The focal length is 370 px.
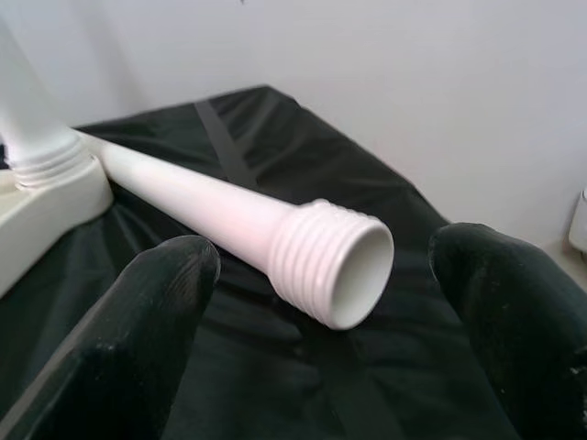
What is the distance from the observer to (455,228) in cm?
9.4

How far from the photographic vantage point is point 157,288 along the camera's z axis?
0.067 m

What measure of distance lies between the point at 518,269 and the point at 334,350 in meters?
0.090

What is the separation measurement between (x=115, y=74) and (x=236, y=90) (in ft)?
0.502

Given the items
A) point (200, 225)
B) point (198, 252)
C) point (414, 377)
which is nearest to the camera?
point (198, 252)

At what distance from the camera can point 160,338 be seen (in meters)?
0.067

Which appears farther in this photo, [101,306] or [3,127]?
[3,127]

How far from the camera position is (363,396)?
130 mm

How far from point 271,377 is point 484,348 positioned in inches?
3.31

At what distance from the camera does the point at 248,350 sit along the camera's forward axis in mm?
148

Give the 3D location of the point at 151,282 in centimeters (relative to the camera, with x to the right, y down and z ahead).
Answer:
(-2.6, 1.2, 6.8)

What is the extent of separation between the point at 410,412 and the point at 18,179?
0.858 feet

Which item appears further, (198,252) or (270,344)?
(270,344)

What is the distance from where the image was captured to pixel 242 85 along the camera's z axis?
479mm

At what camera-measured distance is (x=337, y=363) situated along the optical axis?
14.1 centimetres

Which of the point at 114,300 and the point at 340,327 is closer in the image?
the point at 114,300

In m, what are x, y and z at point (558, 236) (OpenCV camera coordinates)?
(0.679, 0.052, 0.942)

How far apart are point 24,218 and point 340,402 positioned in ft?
0.687

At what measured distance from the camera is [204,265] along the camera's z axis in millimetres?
89

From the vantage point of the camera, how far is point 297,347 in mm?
147

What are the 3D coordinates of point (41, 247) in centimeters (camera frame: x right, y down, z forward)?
(-16.1, 2.0, 23.5)

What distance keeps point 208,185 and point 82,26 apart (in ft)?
1.199

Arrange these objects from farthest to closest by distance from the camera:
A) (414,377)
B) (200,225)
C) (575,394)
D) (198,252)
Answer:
(200,225) > (414,377) > (198,252) > (575,394)
